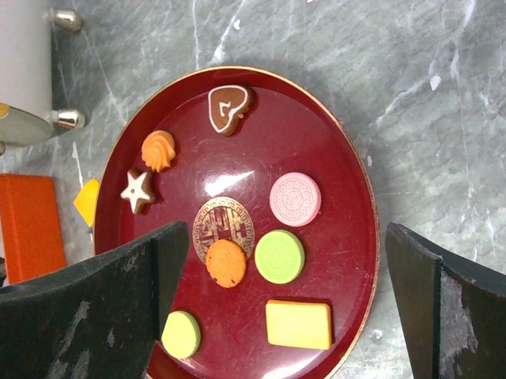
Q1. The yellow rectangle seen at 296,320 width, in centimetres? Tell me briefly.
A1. About 3.6 cm, judging by the image.

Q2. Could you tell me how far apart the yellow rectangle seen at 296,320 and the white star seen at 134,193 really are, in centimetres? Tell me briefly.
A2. Just about 21.4 cm.

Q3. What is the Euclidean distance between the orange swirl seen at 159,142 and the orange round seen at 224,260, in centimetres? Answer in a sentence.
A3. That's roughly 13.7 cm.

